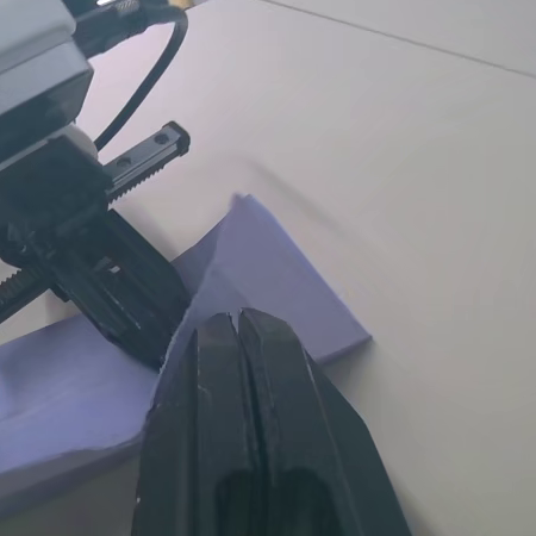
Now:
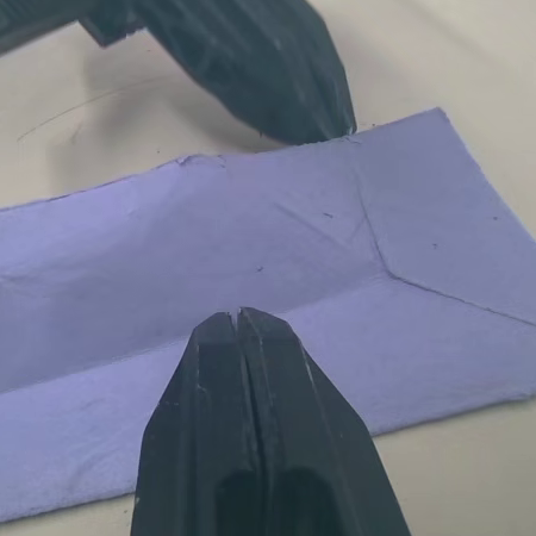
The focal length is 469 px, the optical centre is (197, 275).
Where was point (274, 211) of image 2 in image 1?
hidden
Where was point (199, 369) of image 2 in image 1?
on the gripper
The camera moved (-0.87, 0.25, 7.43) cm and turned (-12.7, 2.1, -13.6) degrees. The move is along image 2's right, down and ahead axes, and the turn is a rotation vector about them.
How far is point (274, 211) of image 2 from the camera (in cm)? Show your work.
Match in image 1: hidden, so can't triangulate
Depth ≈ 11.5 cm
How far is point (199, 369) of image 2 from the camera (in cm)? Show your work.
Match in image 1: it moves with the camera, so can't triangulate
Depth ≈ 7.1 cm
